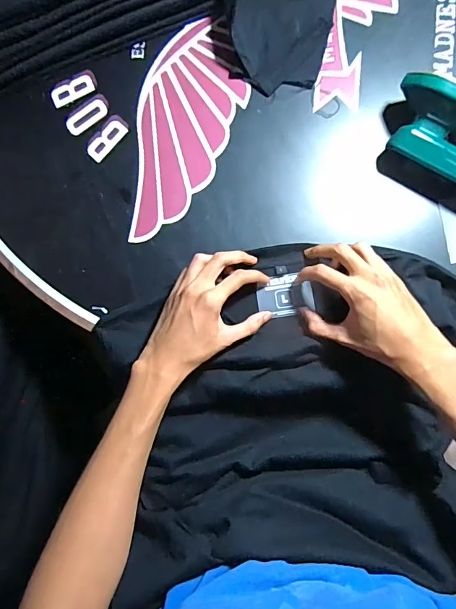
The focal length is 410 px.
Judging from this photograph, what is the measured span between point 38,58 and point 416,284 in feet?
1.781

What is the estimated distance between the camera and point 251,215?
512 mm

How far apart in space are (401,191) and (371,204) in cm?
3.8

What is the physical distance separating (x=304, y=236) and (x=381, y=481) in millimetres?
300

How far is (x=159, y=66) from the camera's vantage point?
53.7 centimetres

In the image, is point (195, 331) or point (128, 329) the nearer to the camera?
point (195, 331)

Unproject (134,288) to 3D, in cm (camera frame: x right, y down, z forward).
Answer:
(-11.8, -2.0, 51.7)

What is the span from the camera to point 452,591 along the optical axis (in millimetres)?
408

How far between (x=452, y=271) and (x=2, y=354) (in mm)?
631

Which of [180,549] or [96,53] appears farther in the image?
[96,53]

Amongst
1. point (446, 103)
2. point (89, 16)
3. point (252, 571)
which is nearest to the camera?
point (252, 571)

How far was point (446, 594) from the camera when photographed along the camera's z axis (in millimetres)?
410

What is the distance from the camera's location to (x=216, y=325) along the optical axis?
447 mm

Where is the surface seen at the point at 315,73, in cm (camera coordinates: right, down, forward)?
(10.9, -28.8, 51.9)

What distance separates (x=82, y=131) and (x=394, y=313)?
45.0 centimetres

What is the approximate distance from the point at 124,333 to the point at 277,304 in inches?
7.51

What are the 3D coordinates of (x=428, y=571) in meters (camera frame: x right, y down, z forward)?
(0.204, 0.271, 0.415)

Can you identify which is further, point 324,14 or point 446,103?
point 324,14

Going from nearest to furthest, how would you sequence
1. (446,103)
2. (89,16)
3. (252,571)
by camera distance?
(252,571)
(446,103)
(89,16)

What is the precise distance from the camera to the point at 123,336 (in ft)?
1.648

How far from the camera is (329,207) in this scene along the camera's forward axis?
51.1 cm

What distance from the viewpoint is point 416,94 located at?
463 millimetres

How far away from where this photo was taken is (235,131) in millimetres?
525
